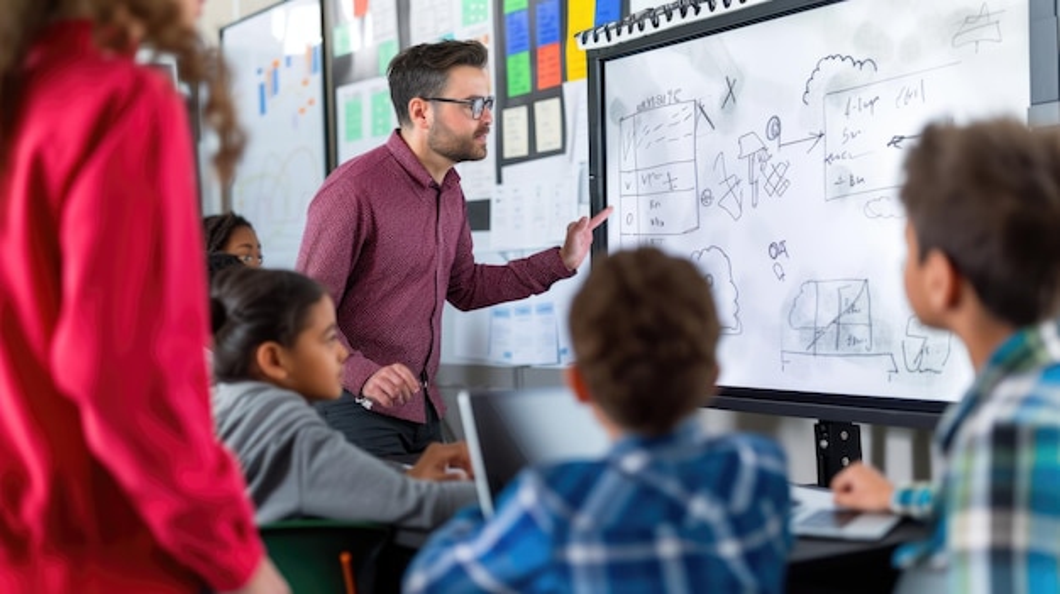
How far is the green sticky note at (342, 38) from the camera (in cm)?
401.6
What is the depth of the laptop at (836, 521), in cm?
148.7
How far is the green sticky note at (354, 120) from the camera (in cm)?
394.9
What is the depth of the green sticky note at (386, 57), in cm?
376.4
